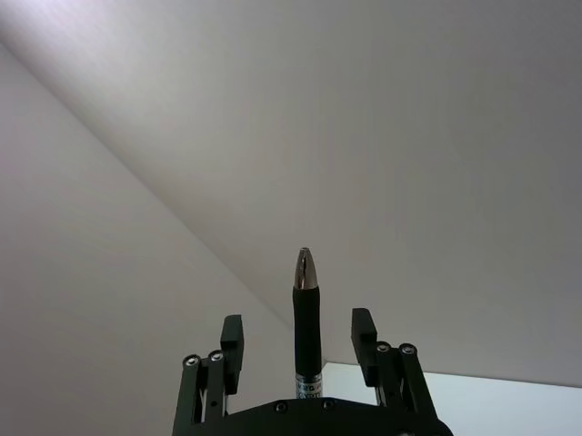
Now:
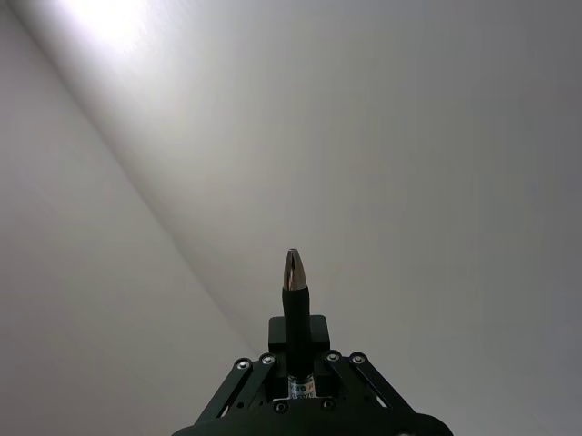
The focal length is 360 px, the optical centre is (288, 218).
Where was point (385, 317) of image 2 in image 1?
[376, 221]
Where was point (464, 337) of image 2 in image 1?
[463, 220]
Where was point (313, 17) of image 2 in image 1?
out of view
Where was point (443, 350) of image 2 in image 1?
[443, 242]
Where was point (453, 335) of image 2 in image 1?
[450, 221]
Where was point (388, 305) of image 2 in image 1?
[376, 205]
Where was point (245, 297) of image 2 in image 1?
[238, 239]
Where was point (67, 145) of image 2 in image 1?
[26, 115]
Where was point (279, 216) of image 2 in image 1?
[245, 134]
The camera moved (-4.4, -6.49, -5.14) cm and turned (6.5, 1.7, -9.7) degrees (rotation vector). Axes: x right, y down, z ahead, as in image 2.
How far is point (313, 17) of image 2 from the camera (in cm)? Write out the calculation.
In image 1: out of view, so can't triangulate
Depth by eye ~ 32.4 cm
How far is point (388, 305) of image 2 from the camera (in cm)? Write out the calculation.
In image 1: (376, 205)
Lens distortion: small
With the camera's turn undone = (376, 205) rotated by (-6.5, -1.7, 9.7) degrees = (363, 260)
Shift in y = 260 - 305 = -45 px
Pixels from centre = 260 - 218 = 42 px
Depth = (focal length * move down - pixels from centre * move ahead) / shift = (360 * (-6.49) - 42 * (-5.14)) / (-45) = (-2336.4 - (-215.88)) / (-45) = -2120.52 / (-45) = 47.1 cm
